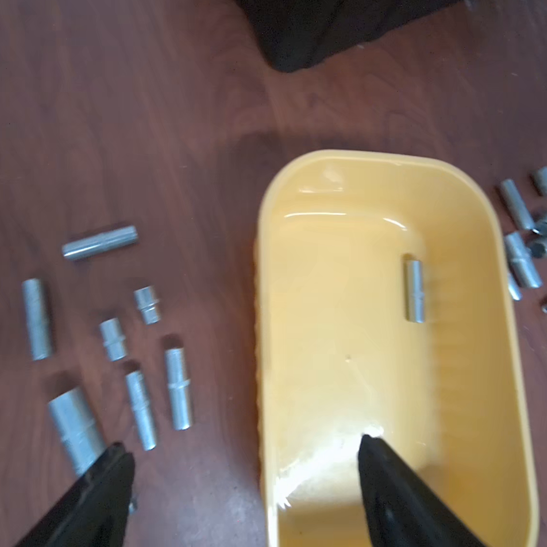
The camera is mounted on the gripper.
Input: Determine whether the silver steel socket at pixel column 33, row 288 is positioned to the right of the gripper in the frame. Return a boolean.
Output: False
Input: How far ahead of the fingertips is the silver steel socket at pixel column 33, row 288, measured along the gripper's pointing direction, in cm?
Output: 11.3
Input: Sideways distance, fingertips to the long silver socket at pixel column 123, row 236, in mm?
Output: left by 86
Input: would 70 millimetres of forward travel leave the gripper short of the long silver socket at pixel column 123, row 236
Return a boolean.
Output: True
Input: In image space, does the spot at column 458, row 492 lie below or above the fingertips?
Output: Below
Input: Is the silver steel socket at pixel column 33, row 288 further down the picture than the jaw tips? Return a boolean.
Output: False
